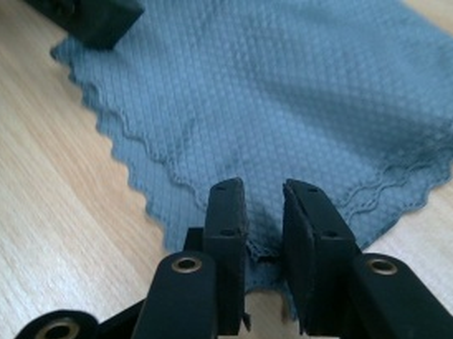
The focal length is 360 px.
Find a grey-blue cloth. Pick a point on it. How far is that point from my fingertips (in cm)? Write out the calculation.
Where the fingertips would meet: at (262, 219), depth ~ 11.2 cm
Grey-blue cloth: at (323, 93), depth ~ 12.9 cm
Forward = object depth - fingertip depth = 12.9 - 11.2 = 1.7 cm
Right of the fingertips ~ 2.3 cm
Down from the fingertips ~ -4.4 cm
Straight-line distance = sqrt(forward**2 + right**2 + down**2) = sqrt(1.7**2 + 2.3**2 + (-4.4)**2) = 5.2 cm
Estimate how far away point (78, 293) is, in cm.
10.8
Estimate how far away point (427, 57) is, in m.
0.121
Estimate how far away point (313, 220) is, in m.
0.076
